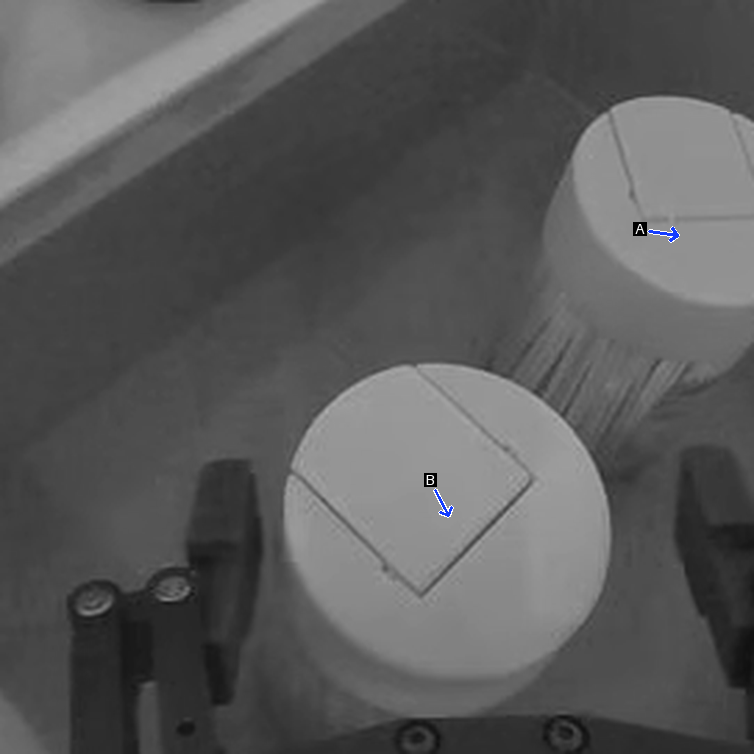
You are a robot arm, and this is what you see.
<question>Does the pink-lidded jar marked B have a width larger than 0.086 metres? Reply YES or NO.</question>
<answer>NO</answer>
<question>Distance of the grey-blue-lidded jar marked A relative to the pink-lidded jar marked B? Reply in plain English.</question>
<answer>Straight-line distance, the pink-lidded jar marked B to the grey-blue-lidded jar marked A: 0.070 metres.</answer>
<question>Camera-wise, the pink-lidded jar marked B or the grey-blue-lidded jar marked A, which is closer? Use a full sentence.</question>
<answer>In the depth comparison of the pink-lidded jar marked B and the grey-blue-lidded jar marked A, the closer one is the pink-lidded jar.</answer>
